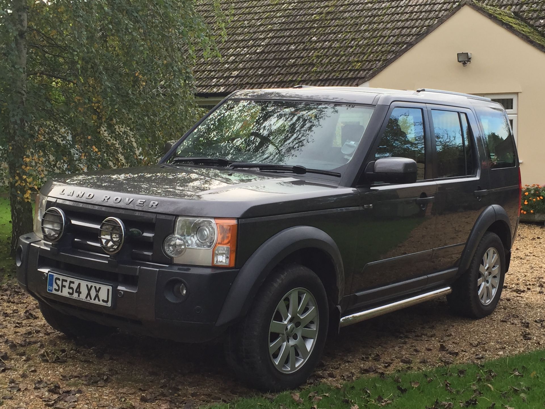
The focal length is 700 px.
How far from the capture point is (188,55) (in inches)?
474

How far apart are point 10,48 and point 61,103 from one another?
54.6 inches

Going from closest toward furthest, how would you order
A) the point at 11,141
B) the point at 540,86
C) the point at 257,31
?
the point at 11,141
the point at 540,86
the point at 257,31

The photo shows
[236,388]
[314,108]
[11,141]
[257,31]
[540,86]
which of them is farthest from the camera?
[257,31]

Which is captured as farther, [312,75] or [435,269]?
[312,75]

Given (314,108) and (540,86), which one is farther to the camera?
(540,86)

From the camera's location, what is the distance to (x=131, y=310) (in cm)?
430

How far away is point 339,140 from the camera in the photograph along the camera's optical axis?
17.8 feet

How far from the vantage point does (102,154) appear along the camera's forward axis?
386 inches

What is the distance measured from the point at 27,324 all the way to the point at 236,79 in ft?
46.5

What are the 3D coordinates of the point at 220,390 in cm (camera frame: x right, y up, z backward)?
(-36, -126, -476)

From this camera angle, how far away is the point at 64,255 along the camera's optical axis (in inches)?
183

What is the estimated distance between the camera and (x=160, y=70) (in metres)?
10.3

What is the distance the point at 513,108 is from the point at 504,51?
132 cm

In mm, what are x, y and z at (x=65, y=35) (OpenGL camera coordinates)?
(-2829, 2312, -9602)

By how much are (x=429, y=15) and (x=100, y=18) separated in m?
11.6

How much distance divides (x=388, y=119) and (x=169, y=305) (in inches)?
97.2

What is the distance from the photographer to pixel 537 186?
611 inches

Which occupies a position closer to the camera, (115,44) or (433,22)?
(115,44)

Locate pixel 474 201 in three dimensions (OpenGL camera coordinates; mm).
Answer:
(1919, 31, -6660)

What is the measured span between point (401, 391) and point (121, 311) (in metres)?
2.01

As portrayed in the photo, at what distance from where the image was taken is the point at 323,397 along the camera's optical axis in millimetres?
4656

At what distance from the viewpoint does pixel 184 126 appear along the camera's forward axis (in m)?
10.6
